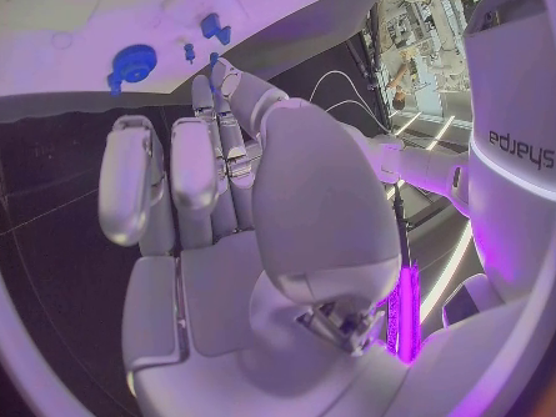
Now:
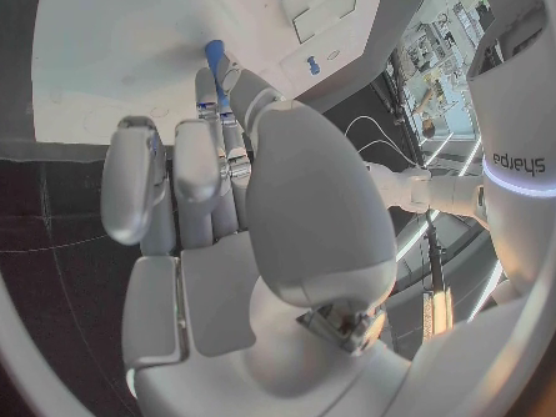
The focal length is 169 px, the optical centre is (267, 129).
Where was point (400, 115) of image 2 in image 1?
[374, 80]
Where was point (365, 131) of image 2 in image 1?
[338, 88]
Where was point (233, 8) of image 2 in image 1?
out of view
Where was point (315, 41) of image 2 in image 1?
out of view
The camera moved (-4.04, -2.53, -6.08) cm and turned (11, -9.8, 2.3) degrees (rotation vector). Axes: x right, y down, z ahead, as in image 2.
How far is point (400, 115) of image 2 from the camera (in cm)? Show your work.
Match in image 1: (374, 80)
Lens distortion: too large to triangulate
Depth ≈ 64.6 cm
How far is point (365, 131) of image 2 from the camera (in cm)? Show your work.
Match in image 1: (338, 88)
Lens distortion: too large to triangulate
Depth ≈ 71.9 cm
